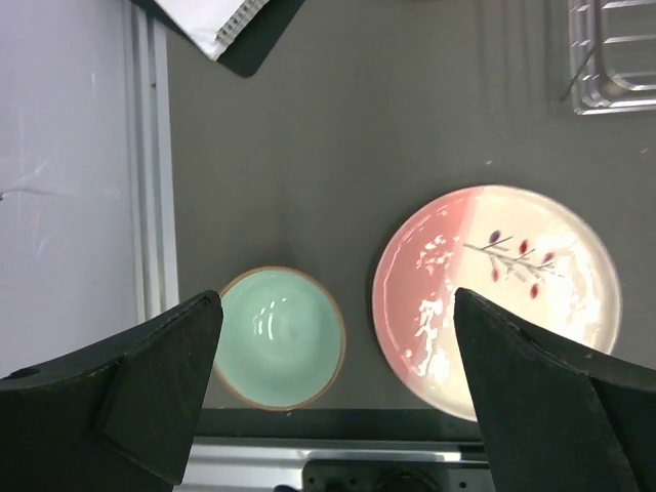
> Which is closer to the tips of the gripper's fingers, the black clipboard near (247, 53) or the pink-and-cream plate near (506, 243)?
the pink-and-cream plate
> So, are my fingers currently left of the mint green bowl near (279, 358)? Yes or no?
no
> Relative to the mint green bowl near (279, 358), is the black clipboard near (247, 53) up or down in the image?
up
